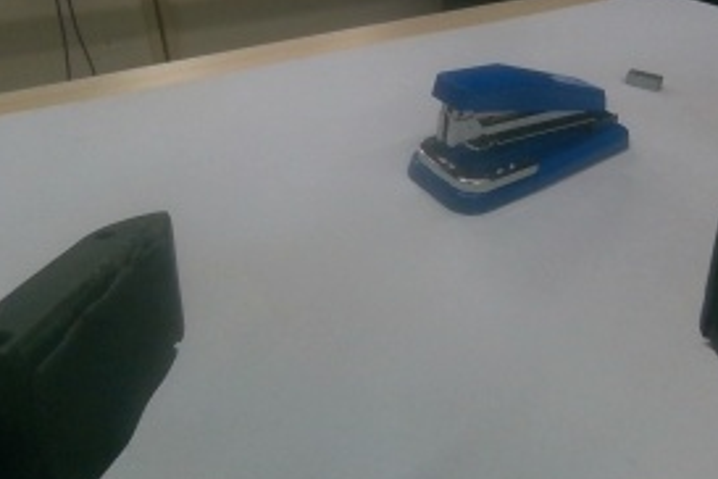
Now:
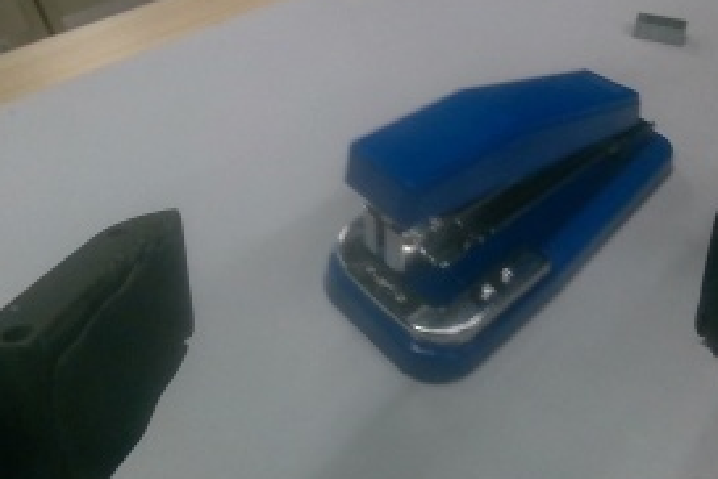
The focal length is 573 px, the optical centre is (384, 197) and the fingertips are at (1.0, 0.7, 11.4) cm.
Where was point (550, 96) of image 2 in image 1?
[550, 78]
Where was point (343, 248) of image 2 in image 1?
[421, 145]
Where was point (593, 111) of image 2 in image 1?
[574, 90]
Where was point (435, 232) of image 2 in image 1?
[474, 133]
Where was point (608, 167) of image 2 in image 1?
[583, 133]
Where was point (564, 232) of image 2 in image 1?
[547, 159]
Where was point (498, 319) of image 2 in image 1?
[505, 187]
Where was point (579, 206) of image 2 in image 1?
[562, 148]
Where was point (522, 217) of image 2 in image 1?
[524, 141]
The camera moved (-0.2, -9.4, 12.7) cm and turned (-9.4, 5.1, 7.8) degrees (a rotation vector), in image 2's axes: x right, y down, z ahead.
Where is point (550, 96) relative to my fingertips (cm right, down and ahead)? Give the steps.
In image 1: (550, 78)
Lens distortion: small
With the camera's turn undone = (550, 78) rotated by (9.4, -5.1, -7.8) degrees = (479, -40)
Shift in y = -40 - 96 = -136 px
Pixels from centre = -40 - 197 = -237 px
Depth = (focal length * move down - pixels from centre * move ahead) / shift = (573 * (-9.4) - (-237) * 12.7) / (-136) = (-5386.2 - (-3009.9)) / (-136) = -2376.3 / (-136) = 17.5 cm
Right of the camera = (x - centre x) * depth / focal length = (550 - 384) * 17.5 / 573 = 5.1 cm
Down from the camera = (y - centre y) * depth / focal length = (96 - 197) * 17.5 / 573 = -3.1 cm
Offset = (right, down, depth) - fingertips = (5.1, -3.1, 17.5) - (1.0, 0.7, 11.4) = (4.1, -3.8, 6.1) cm
Would the fingertips close on that exact spot? no
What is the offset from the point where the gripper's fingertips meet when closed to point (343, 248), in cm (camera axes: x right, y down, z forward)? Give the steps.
In image 1: (421, 145)
Lens distortion: small
With the camera's turn undone = (421, 145) rotated by (9.4, -5.1, -7.8) degrees = (356, 47)
Shift in y = 47 - 248 = -201 px
Pixels from centre = 47 - 197 = -150 px
Depth = (focal length * move down - pixels from centre * move ahead) / shift = (573 * (-9.4) - (-150) * 12.7) / (-201) = (-5386.2 - (-1905)) / (-201) = -3481.2 / (-201) = 17.3 cm
Right of the camera = (x - centre x) * depth / focal length = (343 - 384) * 17.3 / 573 = -1.2 cm
Down from the camera = (y - centre y) * depth / focal length = (248 - 197) * 17.3 / 573 = 1.5 cm
Offset = (right, down, depth) - fingertips = (-1.2, 1.5, 17.3) - (1.0, 0.7, 11.4) = (-2.2, 0.8, 5.9) cm
Would the fingertips close on that exact spot? no
